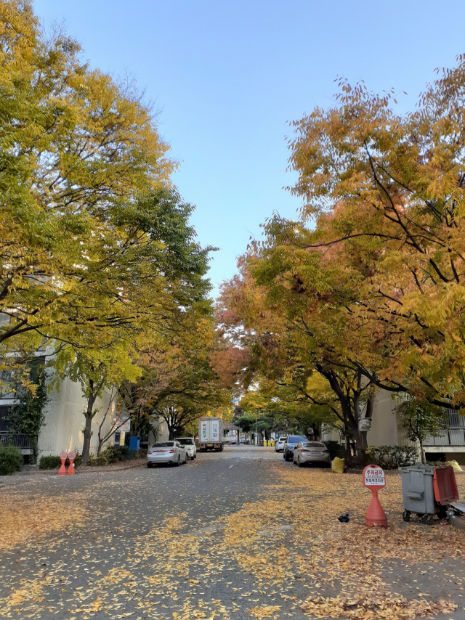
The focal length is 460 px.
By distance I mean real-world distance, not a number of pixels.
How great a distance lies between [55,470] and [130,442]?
33.9 feet

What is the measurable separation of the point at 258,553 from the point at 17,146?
309 inches

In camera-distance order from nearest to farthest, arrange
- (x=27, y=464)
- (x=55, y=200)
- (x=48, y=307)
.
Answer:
(x=48, y=307), (x=55, y=200), (x=27, y=464)

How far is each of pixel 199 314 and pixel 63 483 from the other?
32.6 ft

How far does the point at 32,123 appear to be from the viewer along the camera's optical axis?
7184 mm

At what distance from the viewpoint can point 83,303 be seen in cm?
968

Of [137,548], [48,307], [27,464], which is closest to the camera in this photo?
[137,548]

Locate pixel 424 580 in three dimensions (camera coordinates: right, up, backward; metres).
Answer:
(2.24, -3.16, -5.38)

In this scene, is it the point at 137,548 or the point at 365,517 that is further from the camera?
the point at 365,517

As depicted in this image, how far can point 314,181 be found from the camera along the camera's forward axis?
27.5ft

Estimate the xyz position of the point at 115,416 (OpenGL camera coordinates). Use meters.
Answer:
(-7.87, -7.18, -31.12)

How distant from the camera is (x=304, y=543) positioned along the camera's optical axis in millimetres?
7215

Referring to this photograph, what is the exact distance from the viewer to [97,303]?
10.2 m

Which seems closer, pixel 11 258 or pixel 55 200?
pixel 11 258

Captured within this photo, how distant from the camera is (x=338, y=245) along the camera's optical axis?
34.7ft

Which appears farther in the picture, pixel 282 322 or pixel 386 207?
pixel 282 322

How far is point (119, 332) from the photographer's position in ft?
40.3

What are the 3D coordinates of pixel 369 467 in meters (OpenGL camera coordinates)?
(2.58, -2.96, -8.68)

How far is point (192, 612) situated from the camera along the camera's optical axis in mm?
4473

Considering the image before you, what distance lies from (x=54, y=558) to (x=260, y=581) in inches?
119

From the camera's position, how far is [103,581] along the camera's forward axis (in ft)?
17.8

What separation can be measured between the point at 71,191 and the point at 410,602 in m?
9.51

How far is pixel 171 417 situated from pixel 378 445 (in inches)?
987
